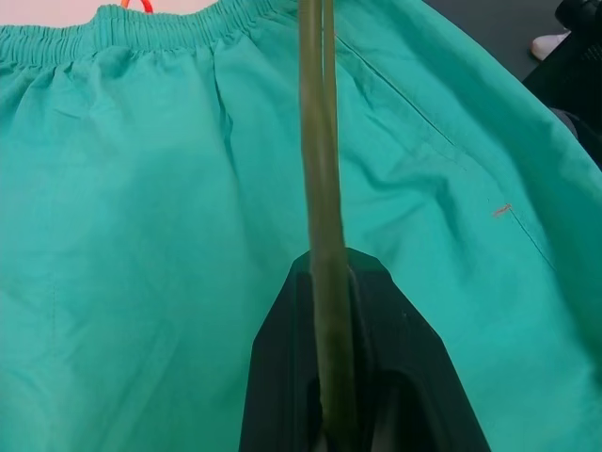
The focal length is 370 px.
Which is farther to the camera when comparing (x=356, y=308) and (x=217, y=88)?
(x=217, y=88)

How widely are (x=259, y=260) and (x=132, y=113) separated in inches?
4.05

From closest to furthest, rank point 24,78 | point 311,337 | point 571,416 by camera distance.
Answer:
point 311,337
point 571,416
point 24,78

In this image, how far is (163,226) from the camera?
0.165 m

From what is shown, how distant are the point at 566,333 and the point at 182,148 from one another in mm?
184

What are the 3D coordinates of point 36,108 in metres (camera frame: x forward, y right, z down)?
(0.187, -0.135, -0.061)

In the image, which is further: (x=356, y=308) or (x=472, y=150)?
(x=472, y=150)

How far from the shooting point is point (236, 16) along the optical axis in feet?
0.682

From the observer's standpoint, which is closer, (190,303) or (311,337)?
(311,337)

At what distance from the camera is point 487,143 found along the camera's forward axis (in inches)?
6.68

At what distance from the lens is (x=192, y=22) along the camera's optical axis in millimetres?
207

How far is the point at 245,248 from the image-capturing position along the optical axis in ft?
0.527

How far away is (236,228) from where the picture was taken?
0.164 meters

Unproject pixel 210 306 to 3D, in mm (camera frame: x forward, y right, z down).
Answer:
(151, -37, 32)

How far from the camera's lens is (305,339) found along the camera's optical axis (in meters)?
0.064

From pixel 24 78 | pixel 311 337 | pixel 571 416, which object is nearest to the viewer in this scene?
pixel 311 337

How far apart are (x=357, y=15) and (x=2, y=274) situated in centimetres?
20.8

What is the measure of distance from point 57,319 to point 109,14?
163 mm

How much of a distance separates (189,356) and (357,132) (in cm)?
12.4

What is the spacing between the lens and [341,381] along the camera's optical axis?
0.209 feet

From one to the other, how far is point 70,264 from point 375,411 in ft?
0.484

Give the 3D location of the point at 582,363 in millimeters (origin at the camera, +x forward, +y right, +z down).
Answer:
(142, 109, 53)

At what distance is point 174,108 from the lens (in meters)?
0.188
